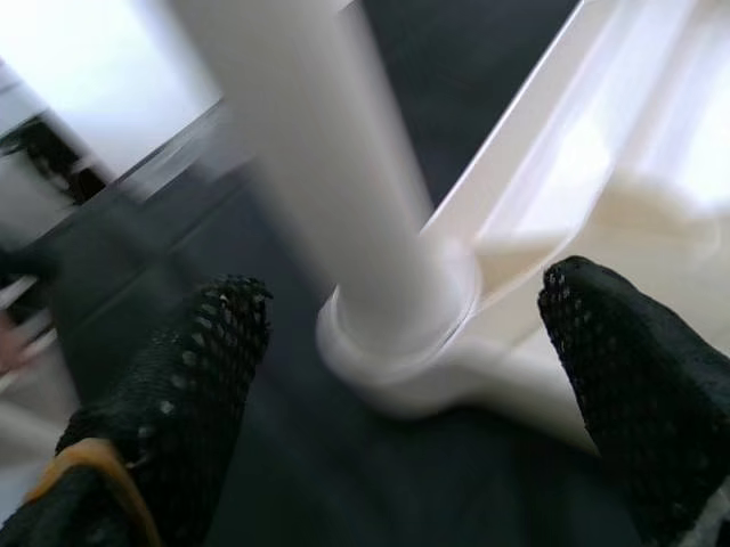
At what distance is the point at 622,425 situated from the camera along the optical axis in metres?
0.074

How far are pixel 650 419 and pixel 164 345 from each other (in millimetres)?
73

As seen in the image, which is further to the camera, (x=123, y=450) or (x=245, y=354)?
(x=245, y=354)

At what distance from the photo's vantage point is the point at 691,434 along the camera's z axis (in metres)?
0.061

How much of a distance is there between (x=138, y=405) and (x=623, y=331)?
0.073 meters

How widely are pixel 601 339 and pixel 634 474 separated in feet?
0.071

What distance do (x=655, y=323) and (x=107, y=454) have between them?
78mm

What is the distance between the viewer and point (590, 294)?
3.27 inches

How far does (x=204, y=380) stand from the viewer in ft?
0.232

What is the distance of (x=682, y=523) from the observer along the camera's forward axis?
0.063 metres

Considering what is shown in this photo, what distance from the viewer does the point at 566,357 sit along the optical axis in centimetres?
9.4

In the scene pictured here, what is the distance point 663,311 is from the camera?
0.074 m

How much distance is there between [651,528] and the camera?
68 millimetres

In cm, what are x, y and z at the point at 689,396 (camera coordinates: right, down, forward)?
(4.2, 1.7, 6.0)

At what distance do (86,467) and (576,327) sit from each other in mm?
82

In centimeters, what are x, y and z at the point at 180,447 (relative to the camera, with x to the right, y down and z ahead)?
(-2.5, 2.4, 6.2)

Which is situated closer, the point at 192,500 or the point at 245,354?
the point at 192,500

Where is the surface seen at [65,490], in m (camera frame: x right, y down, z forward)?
(-0.036, 0.026, 0.055)

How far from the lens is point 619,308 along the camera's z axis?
2.96 inches
